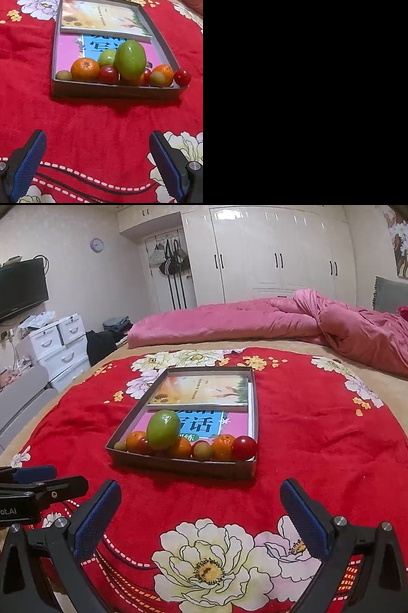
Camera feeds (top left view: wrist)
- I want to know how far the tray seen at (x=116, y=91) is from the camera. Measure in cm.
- 23.3 cm
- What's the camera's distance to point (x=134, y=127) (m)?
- 0.233 m
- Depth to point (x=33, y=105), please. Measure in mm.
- 204 mm
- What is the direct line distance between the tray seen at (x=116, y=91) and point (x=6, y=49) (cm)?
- 20.9 cm
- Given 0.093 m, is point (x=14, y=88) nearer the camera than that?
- nope
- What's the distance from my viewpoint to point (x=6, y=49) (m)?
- 0.251 m
